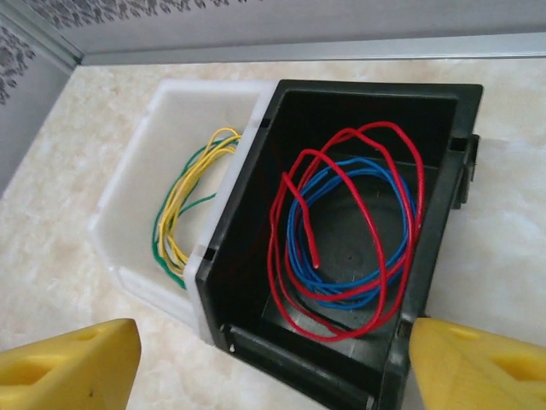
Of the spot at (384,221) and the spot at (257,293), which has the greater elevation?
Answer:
the spot at (257,293)
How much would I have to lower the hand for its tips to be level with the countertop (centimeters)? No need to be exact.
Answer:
~15 centimeters
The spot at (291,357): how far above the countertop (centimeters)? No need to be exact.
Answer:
~4 centimeters
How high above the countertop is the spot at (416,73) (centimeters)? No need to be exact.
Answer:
~0 centimeters
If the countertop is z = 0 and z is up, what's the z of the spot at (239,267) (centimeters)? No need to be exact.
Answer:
~5 centimeters
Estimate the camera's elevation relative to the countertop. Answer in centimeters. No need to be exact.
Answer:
~24 centimeters
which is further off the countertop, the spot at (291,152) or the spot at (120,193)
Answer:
the spot at (120,193)
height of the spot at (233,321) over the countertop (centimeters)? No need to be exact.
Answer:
~4 centimeters
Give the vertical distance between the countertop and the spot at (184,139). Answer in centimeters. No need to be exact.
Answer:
~4 centimeters
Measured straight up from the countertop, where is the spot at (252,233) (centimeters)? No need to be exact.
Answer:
~5 centimeters
